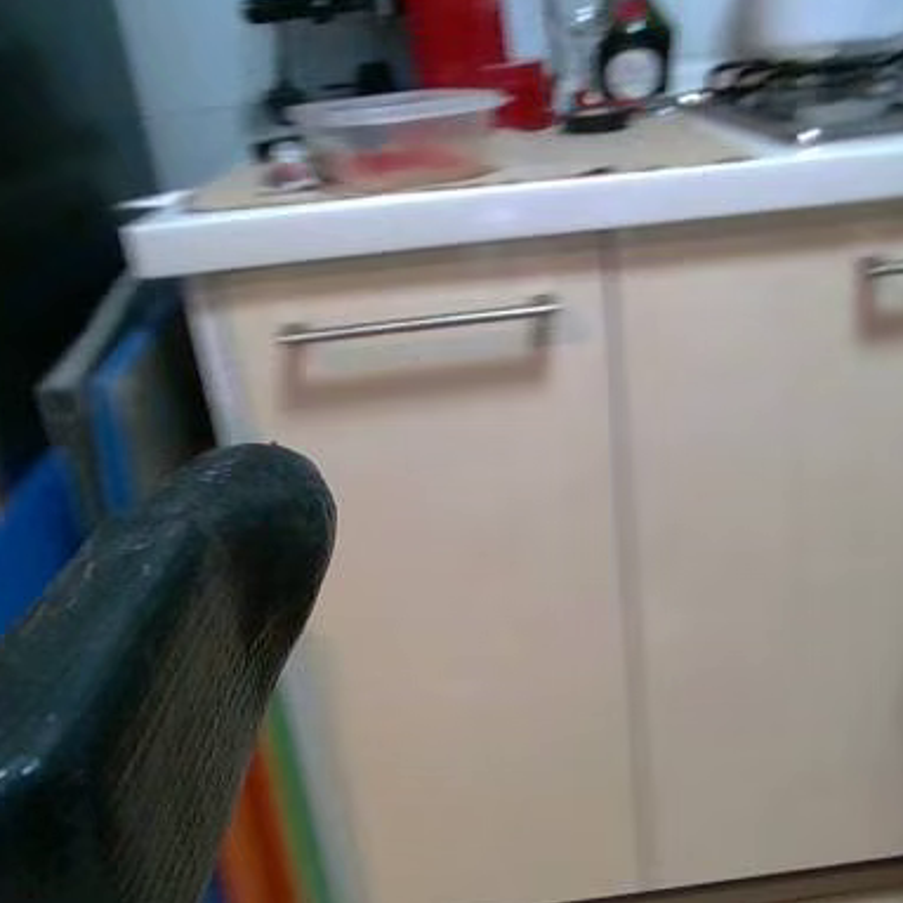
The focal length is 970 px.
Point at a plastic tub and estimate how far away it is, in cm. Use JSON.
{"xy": [416, 137], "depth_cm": 70.4}
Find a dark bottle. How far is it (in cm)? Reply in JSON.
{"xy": [635, 53], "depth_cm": 107.2}
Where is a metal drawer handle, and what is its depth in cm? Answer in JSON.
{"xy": [541, 307], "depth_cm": 72.0}
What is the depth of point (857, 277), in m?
0.74
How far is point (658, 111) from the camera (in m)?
0.99
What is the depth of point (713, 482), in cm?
80.8
